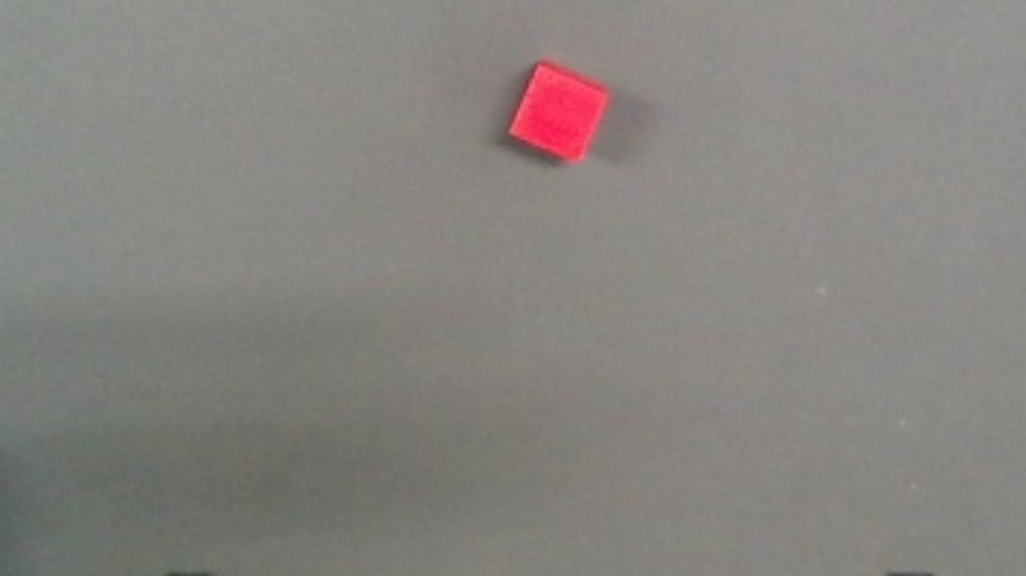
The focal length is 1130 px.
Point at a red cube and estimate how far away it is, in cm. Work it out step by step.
Location: (559, 112)
Edge pixels: (544, 148), (577, 74)
Size in the image = sqrt((577 - 544)**2 + (148 - 74)**2) = 81 px
Real size ~ 3.9 cm
Depth = focal length * real size / size in the image = 1130 * 3.9 / 81 = 54.4 cm
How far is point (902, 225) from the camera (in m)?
0.581
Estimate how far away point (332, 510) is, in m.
0.596
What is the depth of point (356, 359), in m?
0.582
